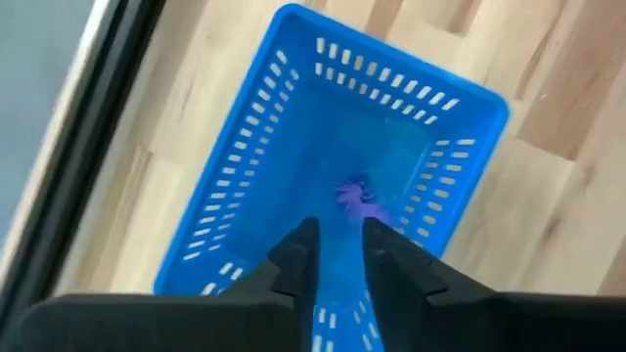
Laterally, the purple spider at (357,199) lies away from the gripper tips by 1.6 centimetres to the right.
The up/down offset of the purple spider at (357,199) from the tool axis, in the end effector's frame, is 2.4 centimetres down.
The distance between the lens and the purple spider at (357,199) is 19.7 centimetres.
